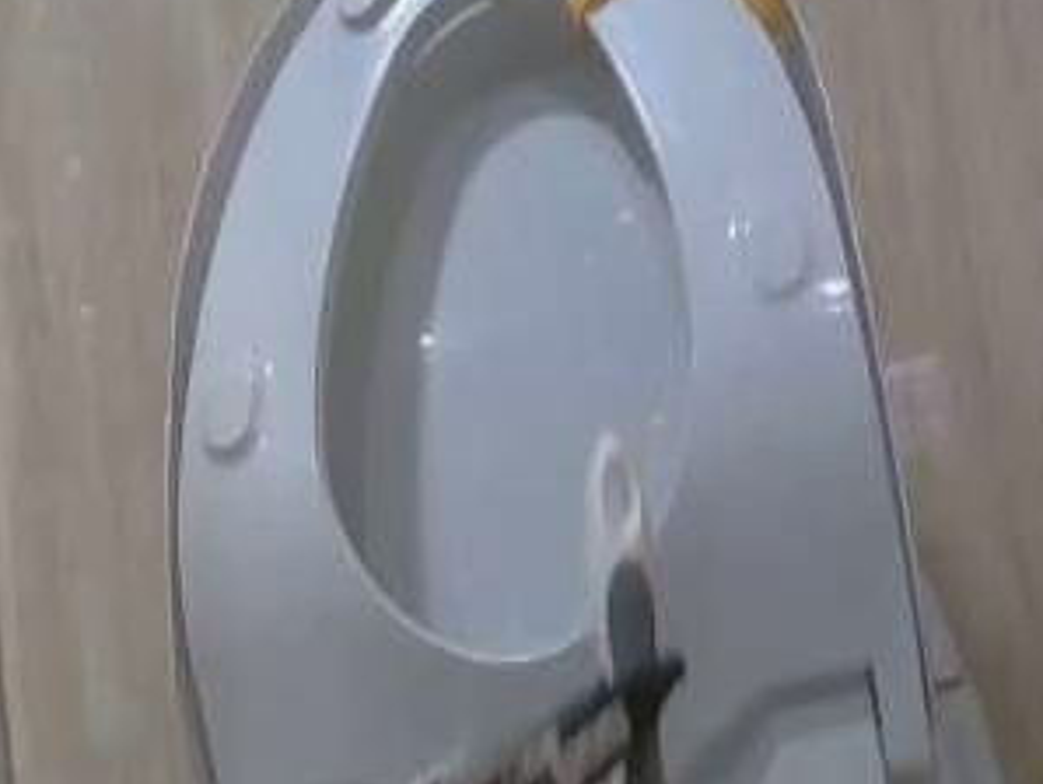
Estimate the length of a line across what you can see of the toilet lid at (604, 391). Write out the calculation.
True size ≈ 37.0 cm
Edge pixels: (174, 449), (874, 356)
Size in pixels = √((874 − 174)² + (449 − 356)²) = 706 px
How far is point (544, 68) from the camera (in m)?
0.675
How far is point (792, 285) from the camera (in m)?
0.542
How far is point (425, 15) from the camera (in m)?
0.661
